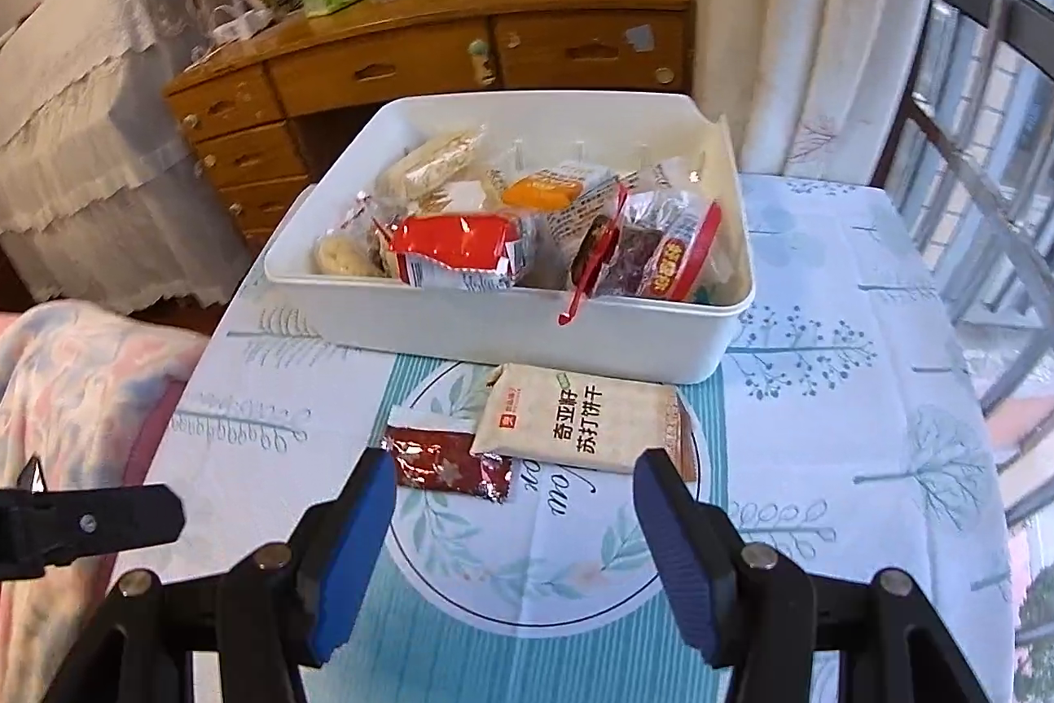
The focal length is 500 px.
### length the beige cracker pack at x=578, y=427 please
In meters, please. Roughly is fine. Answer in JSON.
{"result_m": 0.13}

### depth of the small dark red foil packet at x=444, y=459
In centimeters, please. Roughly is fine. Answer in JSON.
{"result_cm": 29}

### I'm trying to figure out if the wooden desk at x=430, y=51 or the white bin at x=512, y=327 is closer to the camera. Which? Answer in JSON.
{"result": "white bin"}

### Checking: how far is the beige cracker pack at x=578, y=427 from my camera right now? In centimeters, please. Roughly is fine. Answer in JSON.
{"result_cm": 29}

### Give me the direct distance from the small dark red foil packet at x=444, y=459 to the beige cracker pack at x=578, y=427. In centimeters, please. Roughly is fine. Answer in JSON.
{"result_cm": 8}

